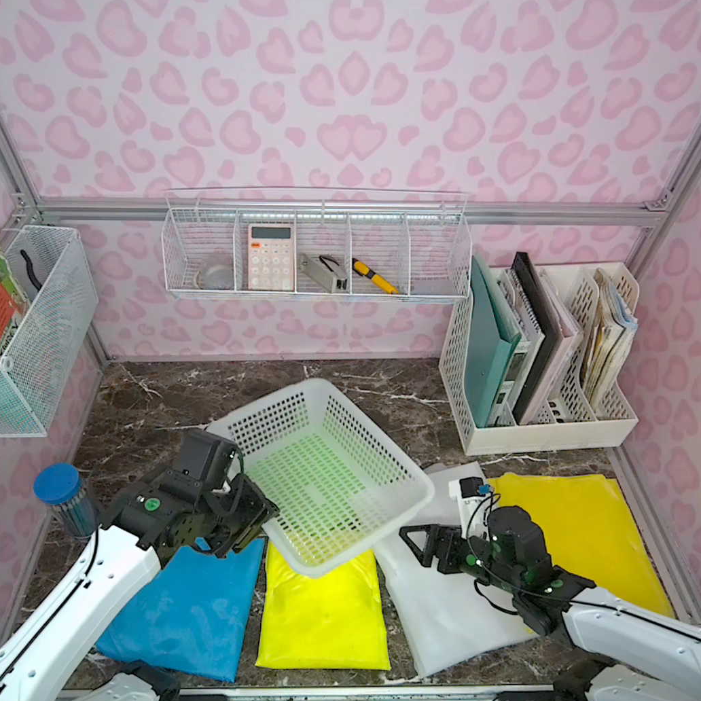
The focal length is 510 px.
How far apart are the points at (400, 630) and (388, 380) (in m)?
0.56
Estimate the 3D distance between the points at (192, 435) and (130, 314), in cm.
70.4
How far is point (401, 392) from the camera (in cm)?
116.7
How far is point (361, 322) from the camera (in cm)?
120.4
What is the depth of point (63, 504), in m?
0.79
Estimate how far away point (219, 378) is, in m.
1.20
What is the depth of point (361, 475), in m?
0.94
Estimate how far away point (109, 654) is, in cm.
79.4
